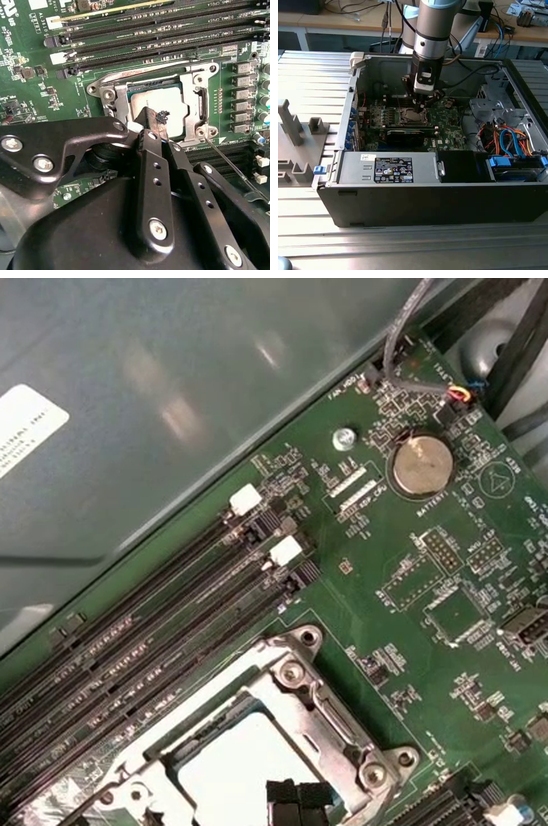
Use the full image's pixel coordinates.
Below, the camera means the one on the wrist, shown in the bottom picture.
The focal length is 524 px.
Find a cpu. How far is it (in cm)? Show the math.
Position in the image: (226, 771)
Opposite edges: (196, 820), (287, 742)
Apparent size = sqrt((287 - 196)**2 + (820 - 742)**2) = 120 px
Actual size ~ 4.3 cm
Depth = focal length * actual size / apparent size = 524 * 4.3 / 120 = 18.8 cm
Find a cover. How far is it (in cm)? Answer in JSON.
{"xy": [307, 698], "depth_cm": 18.2}
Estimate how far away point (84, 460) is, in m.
0.10
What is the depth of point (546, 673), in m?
0.18
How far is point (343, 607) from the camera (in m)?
0.18
